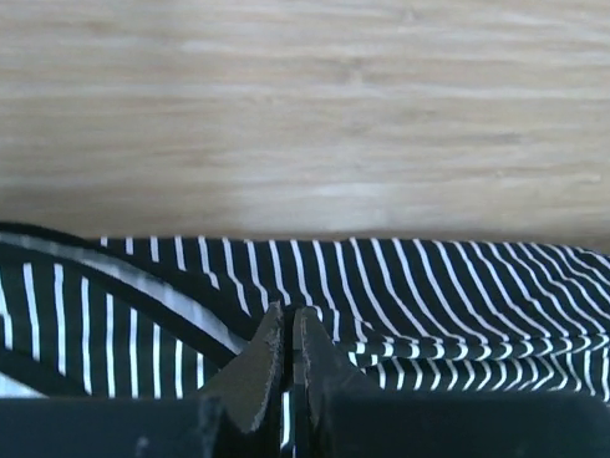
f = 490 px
The camera sees pixel (40,350) at a depth of 7.3 in.
The distance from the camera to pixel (382,301) comes out to 8.6 in.
Ranking pixel (138,153) and pixel (570,148) by depth, the farther comes out as pixel (570,148).
The z-distance from the camera to pixel (600,95) is 10.1 in.
From the lens, pixel (249,225) is about 8.4 in away.
